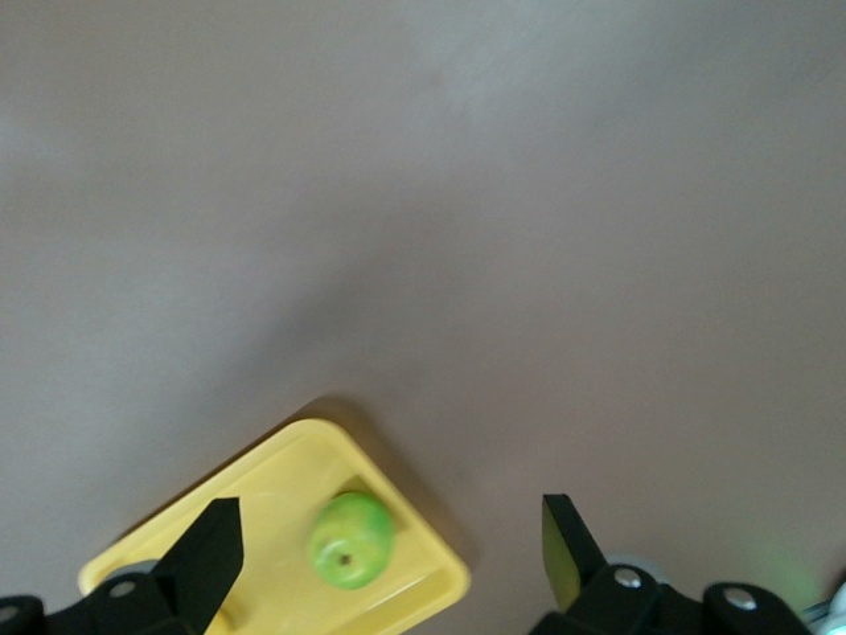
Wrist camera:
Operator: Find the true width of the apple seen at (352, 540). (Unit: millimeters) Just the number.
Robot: 87
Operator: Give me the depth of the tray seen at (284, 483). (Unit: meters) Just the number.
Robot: 0.519
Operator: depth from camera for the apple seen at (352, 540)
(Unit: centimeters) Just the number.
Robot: 46.8
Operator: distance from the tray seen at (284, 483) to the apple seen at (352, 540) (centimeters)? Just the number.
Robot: 9.8
